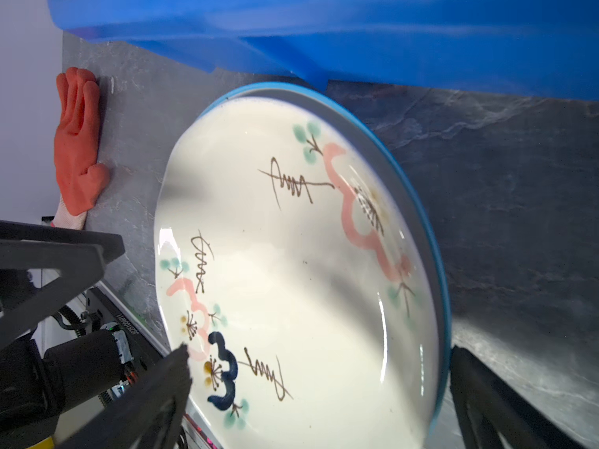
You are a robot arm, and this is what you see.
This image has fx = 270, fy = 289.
The camera depth at the spot at pixel [199, 407] is twenty centimetres.
Along the camera's viewing axis, the spot at pixel [468, 340] is twelve centimetres out.
The camera is separated from the spot at pixel [34, 313] by thirteen centimetres.
Between the spot at pixel [308, 400] and the spot at pixel [578, 244], the one more in the foreground is the spot at pixel [578, 244].
